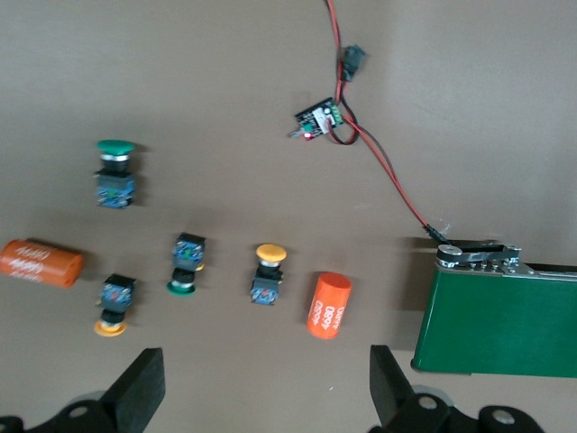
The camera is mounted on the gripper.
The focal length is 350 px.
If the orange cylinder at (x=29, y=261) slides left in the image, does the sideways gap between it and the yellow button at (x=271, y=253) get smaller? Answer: no
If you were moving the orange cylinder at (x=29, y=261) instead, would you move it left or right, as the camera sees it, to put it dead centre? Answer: right
